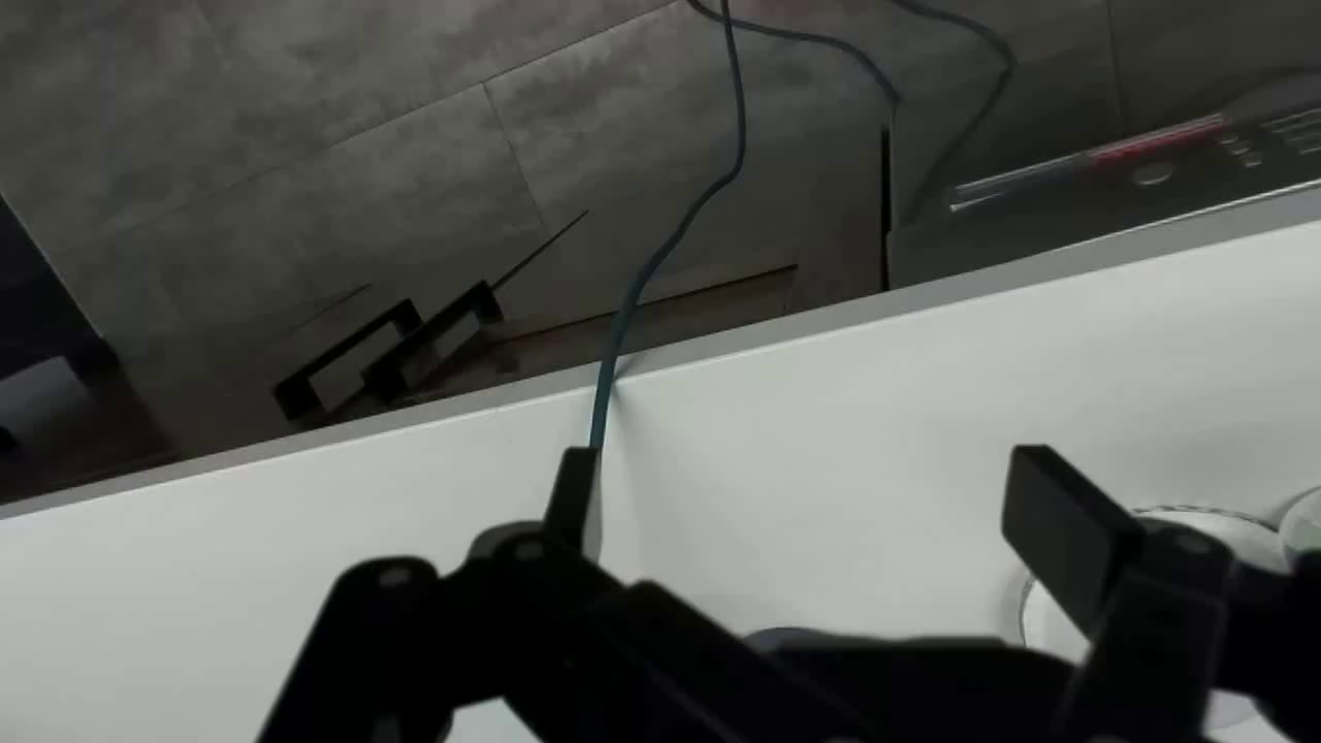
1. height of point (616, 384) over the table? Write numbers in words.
zero centimetres
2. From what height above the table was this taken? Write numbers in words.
thirty-eight centimetres
